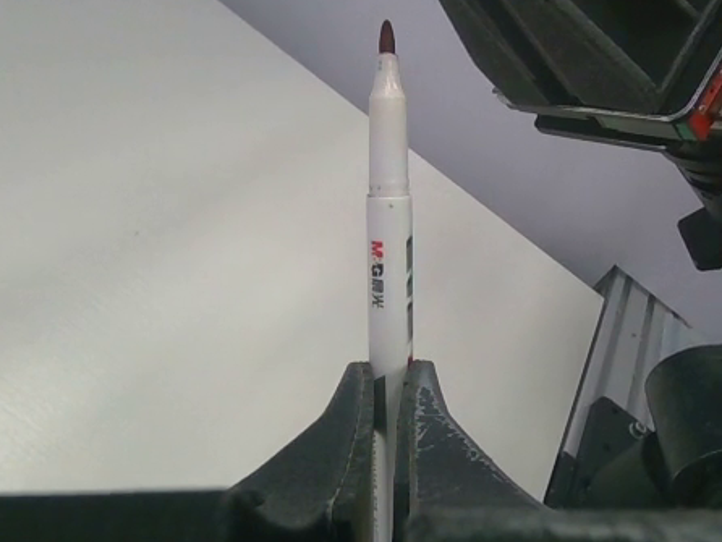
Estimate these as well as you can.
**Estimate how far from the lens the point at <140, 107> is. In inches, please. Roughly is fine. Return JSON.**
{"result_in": 19}

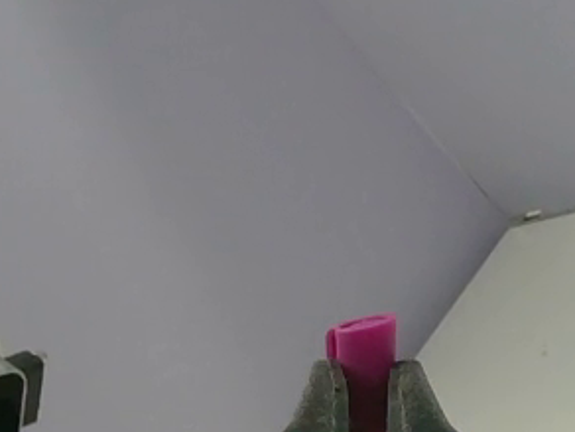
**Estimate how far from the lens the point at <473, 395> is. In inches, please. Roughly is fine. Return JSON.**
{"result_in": 29}

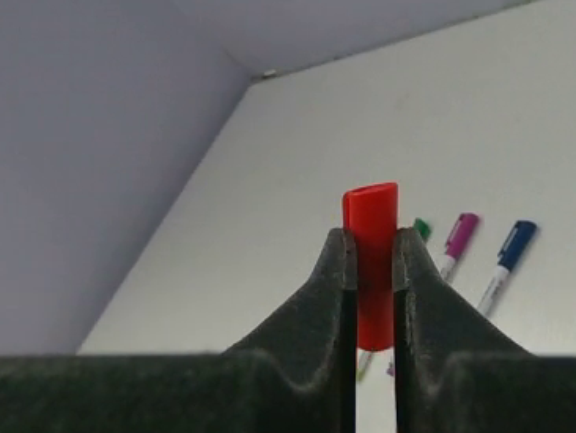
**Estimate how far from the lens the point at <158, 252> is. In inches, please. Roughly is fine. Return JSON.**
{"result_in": 34}

